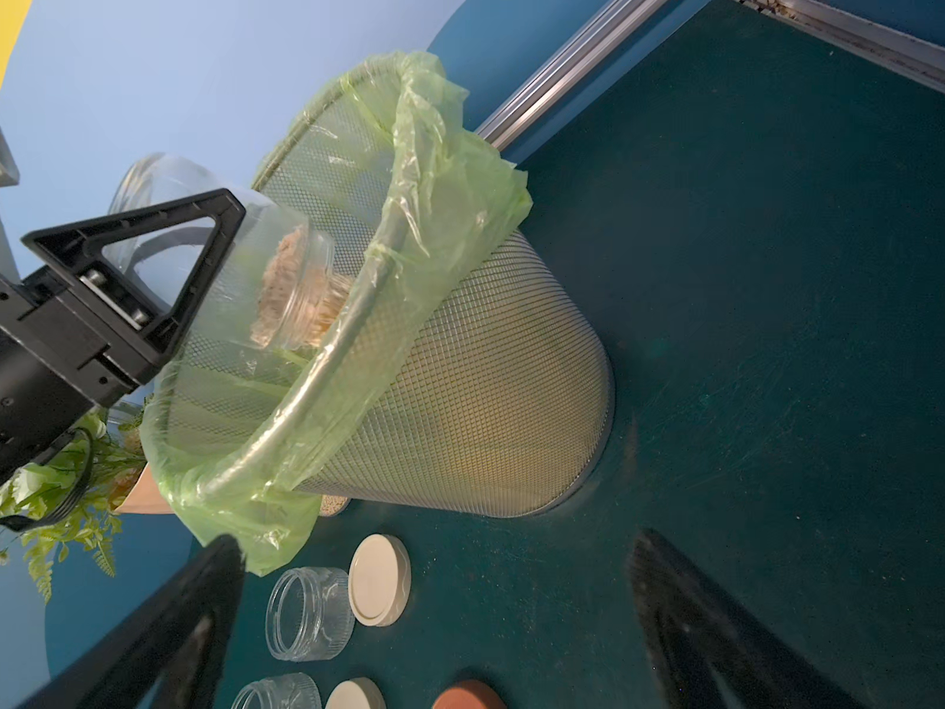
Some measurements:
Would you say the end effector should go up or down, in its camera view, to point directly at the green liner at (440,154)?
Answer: up
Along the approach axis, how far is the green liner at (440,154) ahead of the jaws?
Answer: 4.3 inches
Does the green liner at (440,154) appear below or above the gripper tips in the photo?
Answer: above
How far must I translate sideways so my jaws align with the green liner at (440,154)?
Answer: 0.2 inches right
